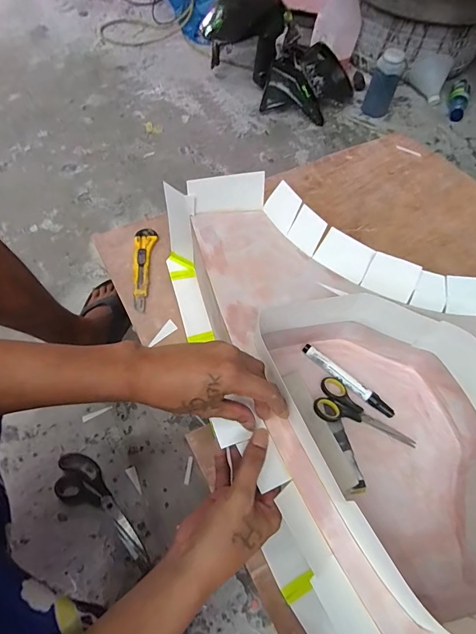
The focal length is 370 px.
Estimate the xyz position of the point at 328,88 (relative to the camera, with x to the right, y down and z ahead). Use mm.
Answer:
(314, -795, 1286)

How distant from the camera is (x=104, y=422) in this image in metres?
0.74

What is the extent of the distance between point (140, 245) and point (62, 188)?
584 mm

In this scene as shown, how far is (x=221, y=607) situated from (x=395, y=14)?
69.62 inches

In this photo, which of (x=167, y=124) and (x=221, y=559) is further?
(x=167, y=124)

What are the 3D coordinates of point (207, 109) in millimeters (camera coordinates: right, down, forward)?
(-107, -727, 1289)

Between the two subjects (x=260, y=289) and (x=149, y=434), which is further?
(x=149, y=434)

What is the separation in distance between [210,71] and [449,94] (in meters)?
0.92

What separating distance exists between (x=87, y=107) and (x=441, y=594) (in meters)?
1.51

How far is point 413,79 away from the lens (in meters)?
1.42

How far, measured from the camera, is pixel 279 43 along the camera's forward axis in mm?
1203

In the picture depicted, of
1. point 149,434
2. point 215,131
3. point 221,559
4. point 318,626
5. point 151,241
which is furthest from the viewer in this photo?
point 215,131

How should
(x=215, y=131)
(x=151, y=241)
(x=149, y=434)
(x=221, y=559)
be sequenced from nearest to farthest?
(x=221, y=559) → (x=151, y=241) → (x=149, y=434) → (x=215, y=131)

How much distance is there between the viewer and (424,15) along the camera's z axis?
123.6cm

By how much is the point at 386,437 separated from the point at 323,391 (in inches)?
3.82

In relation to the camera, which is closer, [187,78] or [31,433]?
[31,433]

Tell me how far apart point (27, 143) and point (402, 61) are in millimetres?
1224

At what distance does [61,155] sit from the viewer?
1.12 meters

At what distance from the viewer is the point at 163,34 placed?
1503 millimetres

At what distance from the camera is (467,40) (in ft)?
4.50

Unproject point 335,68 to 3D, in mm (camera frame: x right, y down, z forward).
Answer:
(337, -861, 1282)

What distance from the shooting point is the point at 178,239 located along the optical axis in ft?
1.94

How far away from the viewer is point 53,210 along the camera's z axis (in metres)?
1.01
